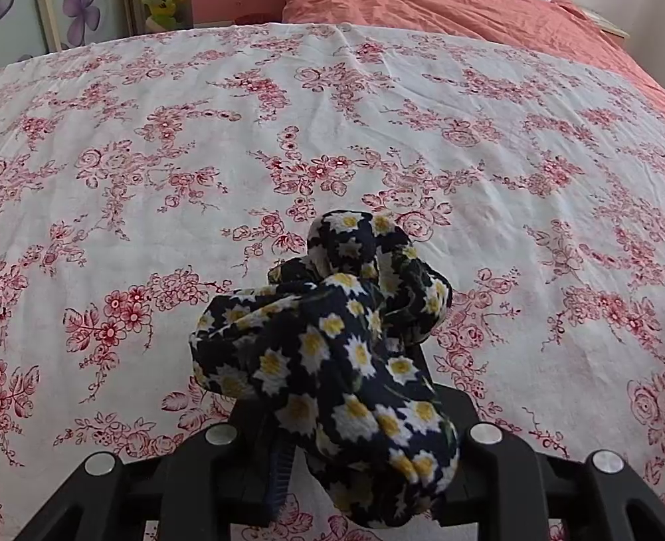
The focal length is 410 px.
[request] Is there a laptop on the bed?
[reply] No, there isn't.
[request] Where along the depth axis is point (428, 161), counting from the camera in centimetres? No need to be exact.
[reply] 20 centimeters.
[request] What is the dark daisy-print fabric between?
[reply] The black gripper's fingers.
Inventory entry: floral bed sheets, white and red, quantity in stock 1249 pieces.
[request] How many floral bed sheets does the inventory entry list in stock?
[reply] The entry lists 1249 pieces in stock.
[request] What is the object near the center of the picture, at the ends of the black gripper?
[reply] It is a bunched-up dark fabric item with a daisy print, which looks like a scrunchie.
